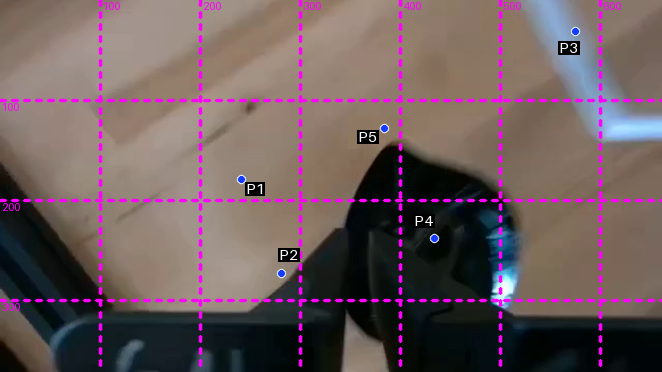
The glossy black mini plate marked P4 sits 18.8 centimeters from the camera.
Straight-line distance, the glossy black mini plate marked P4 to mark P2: 8.9 centimeters.
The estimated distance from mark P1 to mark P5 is 8.3 centimeters.
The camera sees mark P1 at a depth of 18.3 centimeters.
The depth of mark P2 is 18.9 centimeters.
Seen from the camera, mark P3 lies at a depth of 18.3 centimeters.
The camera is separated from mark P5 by 18.4 centimeters.
